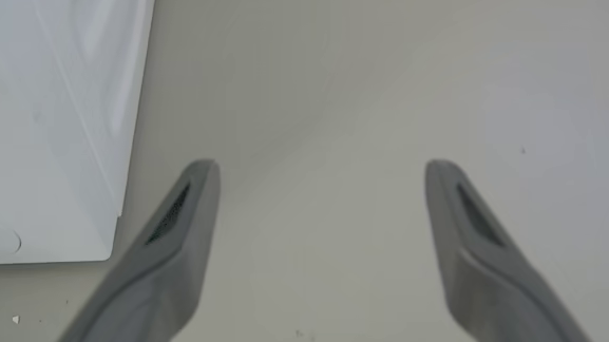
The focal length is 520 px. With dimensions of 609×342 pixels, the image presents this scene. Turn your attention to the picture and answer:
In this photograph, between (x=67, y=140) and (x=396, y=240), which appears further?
(x=396, y=240)

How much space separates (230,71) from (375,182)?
0.754 feet

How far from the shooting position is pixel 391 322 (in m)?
0.482

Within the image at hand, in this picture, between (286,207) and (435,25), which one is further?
(435,25)

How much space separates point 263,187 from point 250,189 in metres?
0.013

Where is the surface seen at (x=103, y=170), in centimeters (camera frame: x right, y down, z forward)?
(-16.5, -0.1, 43.3)

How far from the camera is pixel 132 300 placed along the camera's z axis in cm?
8.0

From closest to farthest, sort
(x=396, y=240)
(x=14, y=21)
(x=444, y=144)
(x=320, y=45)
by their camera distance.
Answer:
(x=14, y=21)
(x=396, y=240)
(x=444, y=144)
(x=320, y=45)

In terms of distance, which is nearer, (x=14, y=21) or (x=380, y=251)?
(x=14, y=21)

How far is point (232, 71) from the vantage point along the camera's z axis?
645mm

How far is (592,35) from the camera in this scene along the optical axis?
73.5cm

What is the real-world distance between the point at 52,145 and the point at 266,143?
0.946 ft

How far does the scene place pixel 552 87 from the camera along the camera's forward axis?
669 millimetres

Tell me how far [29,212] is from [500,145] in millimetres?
491

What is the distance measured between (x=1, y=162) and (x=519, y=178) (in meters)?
0.503

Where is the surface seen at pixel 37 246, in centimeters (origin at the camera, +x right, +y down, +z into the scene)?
(-21.6, 6.1, 42.6)

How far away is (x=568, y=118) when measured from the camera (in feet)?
2.101

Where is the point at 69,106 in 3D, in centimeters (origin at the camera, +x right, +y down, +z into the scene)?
(-15.6, -4.3, 34.5)

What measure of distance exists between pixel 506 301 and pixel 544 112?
632mm

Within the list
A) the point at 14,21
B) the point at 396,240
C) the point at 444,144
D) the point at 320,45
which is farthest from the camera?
the point at 320,45

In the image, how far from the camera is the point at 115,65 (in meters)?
0.475

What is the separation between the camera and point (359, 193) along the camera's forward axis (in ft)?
1.828

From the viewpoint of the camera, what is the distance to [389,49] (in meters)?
0.687
